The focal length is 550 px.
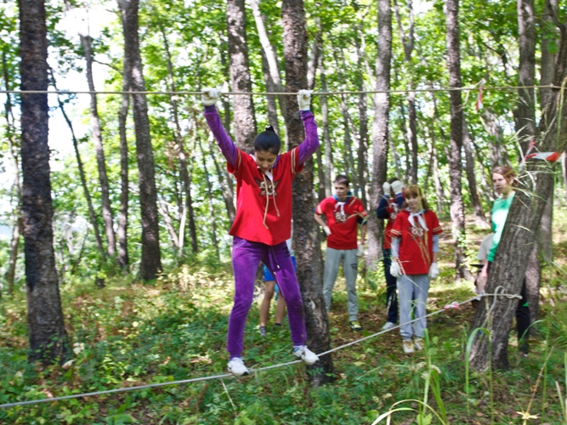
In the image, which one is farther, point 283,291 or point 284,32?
point 284,32

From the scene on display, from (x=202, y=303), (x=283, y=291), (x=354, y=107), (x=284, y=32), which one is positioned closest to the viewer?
(x=283, y=291)

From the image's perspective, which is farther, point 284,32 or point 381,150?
point 381,150

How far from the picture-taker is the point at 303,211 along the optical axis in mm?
5340

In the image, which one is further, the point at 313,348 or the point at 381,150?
the point at 381,150

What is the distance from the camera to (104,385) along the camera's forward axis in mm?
5798

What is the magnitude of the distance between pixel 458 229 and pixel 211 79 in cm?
1429

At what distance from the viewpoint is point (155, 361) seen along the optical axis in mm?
6349

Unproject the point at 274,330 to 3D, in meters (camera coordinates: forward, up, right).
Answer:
(7.21, -1.55, -0.11)

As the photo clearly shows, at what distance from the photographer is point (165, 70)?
21816 mm

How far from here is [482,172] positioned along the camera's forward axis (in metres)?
29.3

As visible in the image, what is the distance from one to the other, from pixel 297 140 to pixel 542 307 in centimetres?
462

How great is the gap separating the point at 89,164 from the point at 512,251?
95.8 ft

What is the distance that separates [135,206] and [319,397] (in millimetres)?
33482

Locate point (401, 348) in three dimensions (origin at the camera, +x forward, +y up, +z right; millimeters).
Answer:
(6749, -1685, 1459)

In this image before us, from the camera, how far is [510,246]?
5.22 meters

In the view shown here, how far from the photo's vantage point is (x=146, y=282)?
1144 centimetres

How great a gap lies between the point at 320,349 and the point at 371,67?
66.9 feet

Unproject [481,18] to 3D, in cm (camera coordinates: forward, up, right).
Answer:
(1211, 431, 439)

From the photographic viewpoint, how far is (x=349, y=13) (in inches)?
559

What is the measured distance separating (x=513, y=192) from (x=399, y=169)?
2388 cm

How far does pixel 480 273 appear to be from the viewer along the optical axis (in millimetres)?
6073

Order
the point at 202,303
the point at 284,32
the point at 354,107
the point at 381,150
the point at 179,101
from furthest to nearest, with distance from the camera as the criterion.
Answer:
the point at 354,107, the point at 179,101, the point at 381,150, the point at 202,303, the point at 284,32
